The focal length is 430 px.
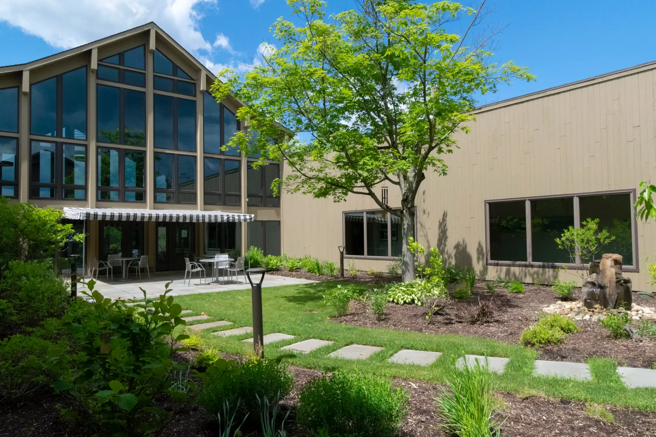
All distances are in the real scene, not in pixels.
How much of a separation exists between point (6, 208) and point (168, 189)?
10577 mm

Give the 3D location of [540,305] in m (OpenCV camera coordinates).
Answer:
(3.99, 1.64, 8.08)

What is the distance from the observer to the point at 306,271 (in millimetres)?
15875

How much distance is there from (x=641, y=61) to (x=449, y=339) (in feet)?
24.5

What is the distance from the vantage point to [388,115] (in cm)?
931

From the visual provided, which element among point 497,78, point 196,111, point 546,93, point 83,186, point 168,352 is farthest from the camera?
point 196,111

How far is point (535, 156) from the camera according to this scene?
34.2 ft

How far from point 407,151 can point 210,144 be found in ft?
36.3

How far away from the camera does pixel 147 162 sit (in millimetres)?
15688

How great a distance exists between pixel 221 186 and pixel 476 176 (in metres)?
10.2

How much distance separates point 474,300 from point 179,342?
5.86 meters

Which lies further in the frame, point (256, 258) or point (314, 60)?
point (256, 258)

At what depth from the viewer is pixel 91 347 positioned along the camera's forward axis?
7.80 ft

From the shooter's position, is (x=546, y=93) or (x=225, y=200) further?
(x=225, y=200)

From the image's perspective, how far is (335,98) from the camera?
879 centimetres

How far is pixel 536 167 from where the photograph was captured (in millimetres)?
10414

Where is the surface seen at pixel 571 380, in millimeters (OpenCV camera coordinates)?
(2230, 1483, 3934)

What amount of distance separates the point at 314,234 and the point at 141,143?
7.22 m

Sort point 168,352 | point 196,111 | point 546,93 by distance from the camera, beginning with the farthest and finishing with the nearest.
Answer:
point 196,111
point 546,93
point 168,352

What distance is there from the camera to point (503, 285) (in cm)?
1043

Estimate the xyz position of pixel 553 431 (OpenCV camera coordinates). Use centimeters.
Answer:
(149, 141, 285)

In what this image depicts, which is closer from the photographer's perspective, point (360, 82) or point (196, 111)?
point (360, 82)

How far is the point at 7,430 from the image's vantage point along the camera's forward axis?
2807 mm
